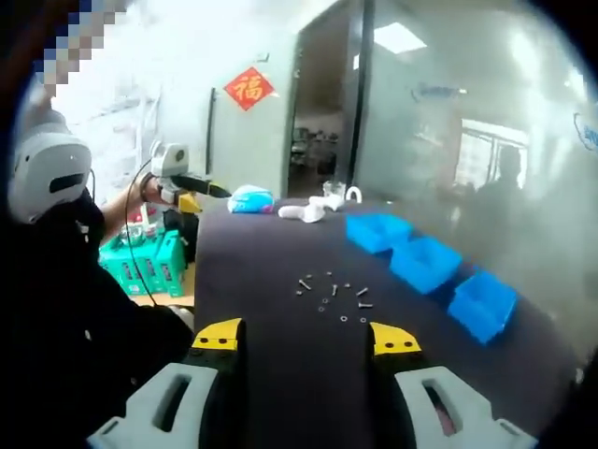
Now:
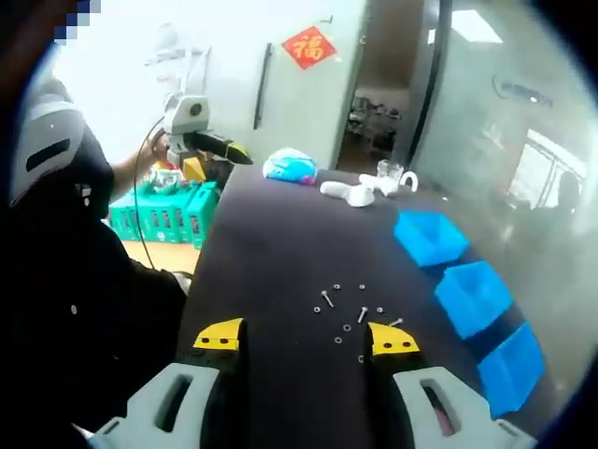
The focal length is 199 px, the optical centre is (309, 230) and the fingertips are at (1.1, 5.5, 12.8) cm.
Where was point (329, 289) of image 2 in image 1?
[304, 278]
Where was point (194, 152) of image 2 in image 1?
[185, 191]
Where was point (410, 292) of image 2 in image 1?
[369, 271]
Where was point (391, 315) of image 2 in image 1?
[357, 287]
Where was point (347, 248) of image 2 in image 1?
[310, 251]
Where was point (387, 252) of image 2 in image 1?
[343, 249]
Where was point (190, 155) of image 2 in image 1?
[183, 192]
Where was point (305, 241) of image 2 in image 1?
[277, 252]
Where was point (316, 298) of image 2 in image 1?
[295, 286]
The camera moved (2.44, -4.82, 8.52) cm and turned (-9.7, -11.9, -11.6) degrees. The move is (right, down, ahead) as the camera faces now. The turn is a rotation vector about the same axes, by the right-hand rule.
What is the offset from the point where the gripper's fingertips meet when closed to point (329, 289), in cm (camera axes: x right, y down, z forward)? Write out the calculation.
Match in image 1: (304, 278)
Lens distortion: small
With the camera's turn undone = (304, 278) rotated by (9.7, 11.9, 11.6) degrees = (339, 246)
Disparity in y = 246 − 289 = -43 px
Pixels from centre = 246 − 230 = 16 px
Depth = (focal length × move down − pixels from centre × move ahead) ÷ disparity = (199 × (-4.82) − 16 × 8.52) ÷ (-43) = (-959.18 − 136.32) ÷ (-43) = -1095.5 ÷ (-43) = 25.5 cm
Right of the camera ≈ 2.6 cm
Down from the camera ≈ 7.9 cm
Offset = (right, down, depth) − fingertips = (2.6, 7.9, 25.5) − (1.1, 5.5, 12.8) = (1.5, 2.4, 12.7) cm
Between the fingers? no
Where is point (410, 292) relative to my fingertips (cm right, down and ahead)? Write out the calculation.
Match in image 1: (369, 271)
Lens distortion: too large to triangulate
Depth ≈ 27.8 cm
Right of the camera ≈ 16.1 cm
Down from the camera ≈ 9.9 cm
Offset = (right, down, depth) − fingertips = (16.1, 9.9, 27.8) − (1.1, 5.5, 12.8) = (15.0, 4.4, 15.0) cm
Between the fingers? no
